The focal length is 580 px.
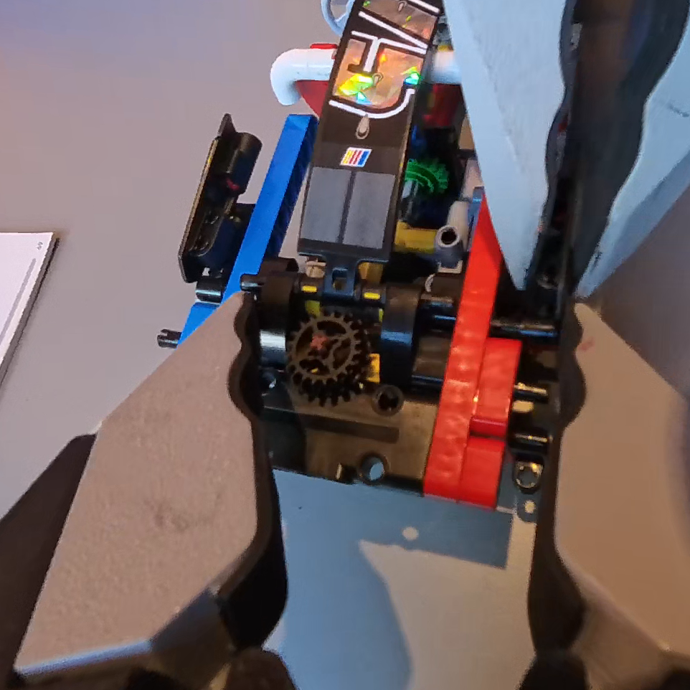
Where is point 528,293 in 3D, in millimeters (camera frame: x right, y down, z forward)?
(44, -12, 133)

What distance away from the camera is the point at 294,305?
0.15 metres

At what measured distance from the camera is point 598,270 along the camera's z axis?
11.9cm

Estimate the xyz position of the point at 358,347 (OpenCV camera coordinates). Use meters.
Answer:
(0.004, 0.001, 0.133)

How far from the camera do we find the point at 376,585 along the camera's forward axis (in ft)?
0.54

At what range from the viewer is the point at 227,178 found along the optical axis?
0.16m

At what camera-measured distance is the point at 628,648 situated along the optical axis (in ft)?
0.20

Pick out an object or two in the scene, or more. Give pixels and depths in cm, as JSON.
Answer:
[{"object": "small black panel", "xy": [219, 201], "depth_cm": 16.6}, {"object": "grey table", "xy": [57, 83], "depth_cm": 30.2}, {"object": "black stickered panel", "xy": [364, 142], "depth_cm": 14.2}, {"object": "lego model", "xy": [341, 358], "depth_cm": 13.5}]

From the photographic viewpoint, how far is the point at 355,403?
136 millimetres

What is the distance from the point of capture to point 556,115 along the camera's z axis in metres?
0.11

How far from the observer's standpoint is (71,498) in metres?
0.08
